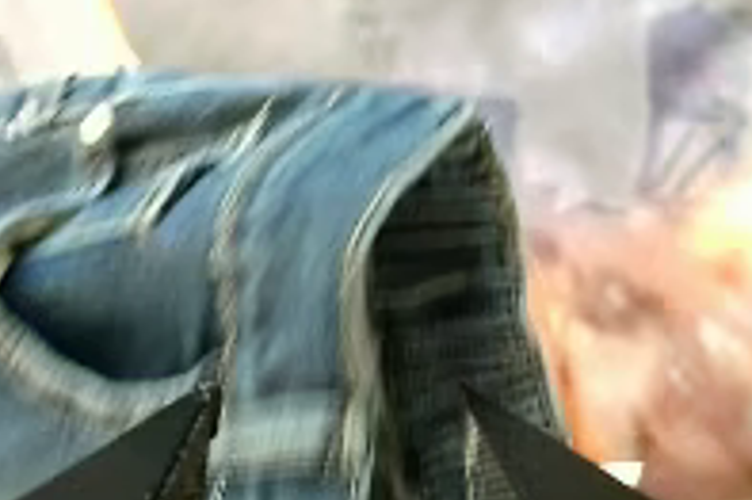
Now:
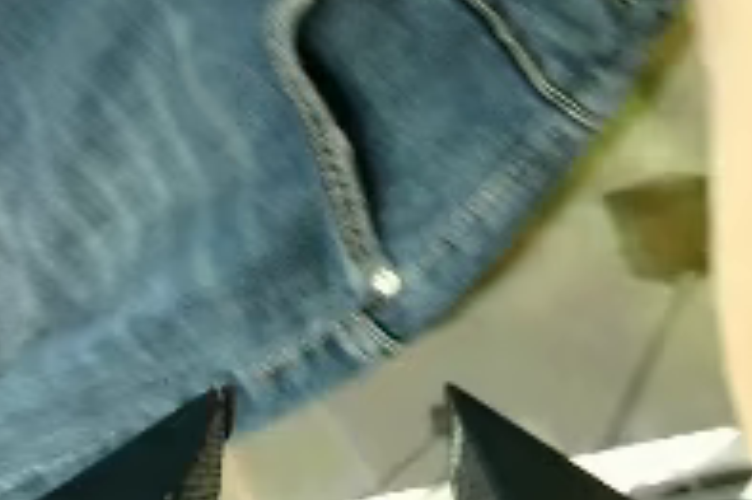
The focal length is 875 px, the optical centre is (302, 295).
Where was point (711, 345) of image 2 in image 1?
out of view
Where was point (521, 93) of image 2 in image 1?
out of view
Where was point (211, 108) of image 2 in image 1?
out of view
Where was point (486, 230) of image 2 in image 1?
out of view
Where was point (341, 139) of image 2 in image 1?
out of view
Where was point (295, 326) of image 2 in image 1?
out of view
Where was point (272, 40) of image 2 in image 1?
out of view
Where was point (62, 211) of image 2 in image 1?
out of view
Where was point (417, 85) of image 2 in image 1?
out of view
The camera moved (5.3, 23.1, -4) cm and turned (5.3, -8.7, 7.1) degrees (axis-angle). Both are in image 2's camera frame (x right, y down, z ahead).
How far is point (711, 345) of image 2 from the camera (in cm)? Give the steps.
In image 1: out of view, so can't triangulate
Depth ~ 28.1 cm
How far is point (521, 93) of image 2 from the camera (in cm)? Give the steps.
In image 1: out of view, so can't triangulate
Depth ~ 24.7 cm
